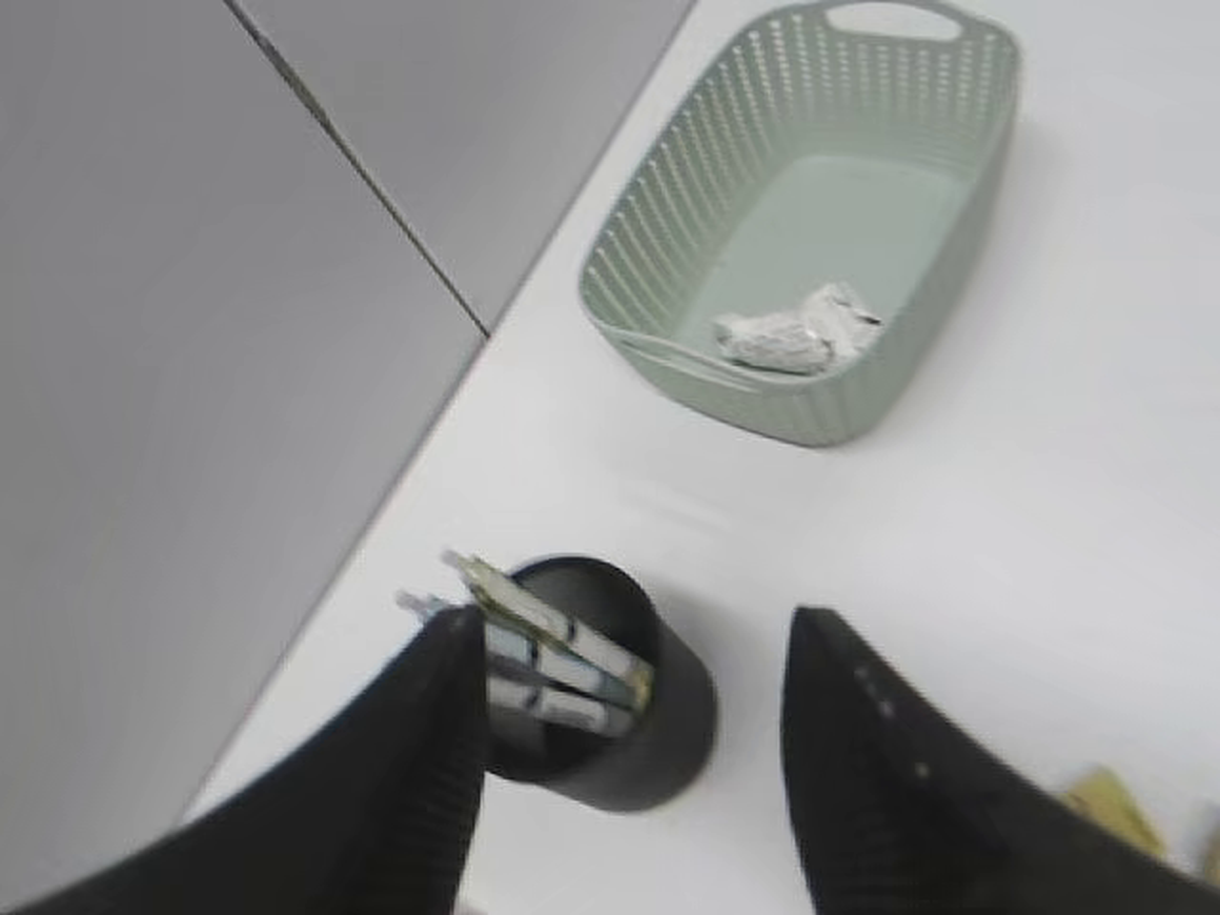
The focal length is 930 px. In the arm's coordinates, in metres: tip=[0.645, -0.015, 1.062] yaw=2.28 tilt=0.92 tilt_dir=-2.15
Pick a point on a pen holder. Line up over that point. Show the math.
Pen holder: at (637, 771)
Where the gripper would land: (871, 863)
Offset right in the picture ≈ -0.072 m
Offset up in the picture ≈ 0.026 m
Picture right, in the arm's axes = (cos(yaw), sin(yaw)) = (cos(2.28), sin(2.28)) = (-0.651, 0.759)
Picture up, in the arm's axes = (-sin(yaw), cos(yaw)) = (-0.759, -0.651)
Move = offset right * picture right + offset up * picture up = -0.072 * (-0.651, 0.759) + 0.026 * (-0.759, -0.651) = (0.027, -0.072) m
New position = tip + move = (0.645, -0.015) + (0.027, -0.072) = (0.672, -0.087) m
Distance to move = sqrt(0.027^2 + (-0.072)^2) = 0.077 m
Already lined up (within 0.02 m)? 0.077 >= 0.02, so no
